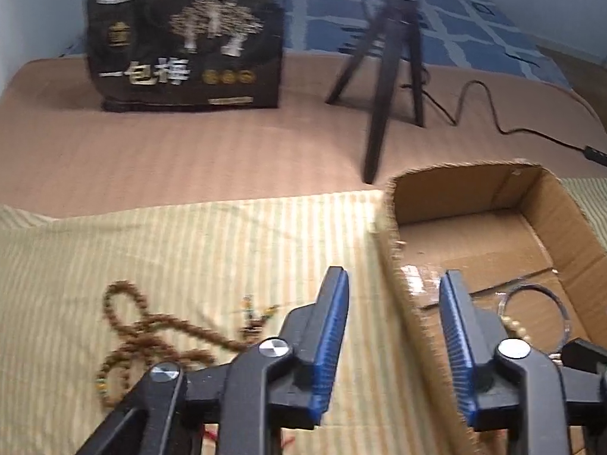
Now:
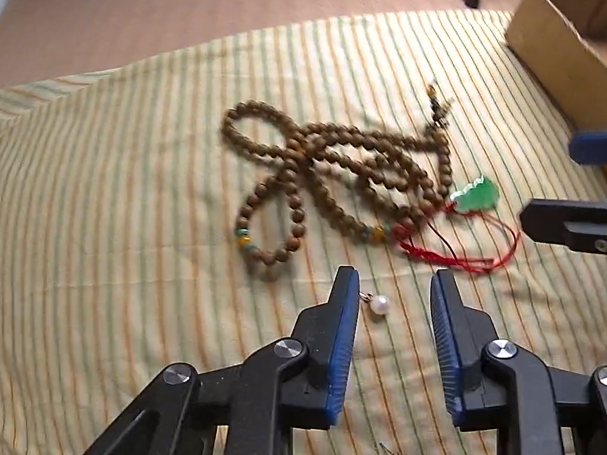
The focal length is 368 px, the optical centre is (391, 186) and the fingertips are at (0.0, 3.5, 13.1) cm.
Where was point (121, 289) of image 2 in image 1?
[35, 389]
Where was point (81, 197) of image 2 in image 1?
[20, 319]
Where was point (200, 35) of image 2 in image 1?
[112, 201]
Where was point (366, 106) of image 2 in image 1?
[204, 302]
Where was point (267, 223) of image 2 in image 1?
[114, 379]
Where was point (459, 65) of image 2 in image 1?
[307, 263]
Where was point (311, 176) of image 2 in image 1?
[147, 355]
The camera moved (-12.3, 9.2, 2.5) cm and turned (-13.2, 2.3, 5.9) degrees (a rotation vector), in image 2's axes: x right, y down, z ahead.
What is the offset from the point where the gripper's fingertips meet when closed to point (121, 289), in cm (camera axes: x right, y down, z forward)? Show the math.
Same point in image 1: (35, 389)
Lens distortion: too large to triangulate
Estimated depth ≈ 13.1 cm
Right of the camera ≈ -12.5 cm
Down from the camera ≈ 4.8 cm
Offset = (right, down, depth) − fingertips = (-12.5, 4.8, 13.1) − (0.0, 3.5, 13.1) = (-12.5, 1.3, 0.0) cm
Between the fingers? no
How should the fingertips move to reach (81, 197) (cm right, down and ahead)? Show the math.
Same point in image 1: (20, 319)
Lens distortion: too large to triangulate
Estimated depth ≈ 14.5 cm
Right of the camera ≈ -16.8 cm
Down from the camera ≈ 0.6 cm
Offset = (right, down, depth) − fingertips = (-16.8, 0.6, 14.5) − (0.0, 3.5, 13.1) = (-16.8, -2.9, 1.4) cm
Between the fingers? no
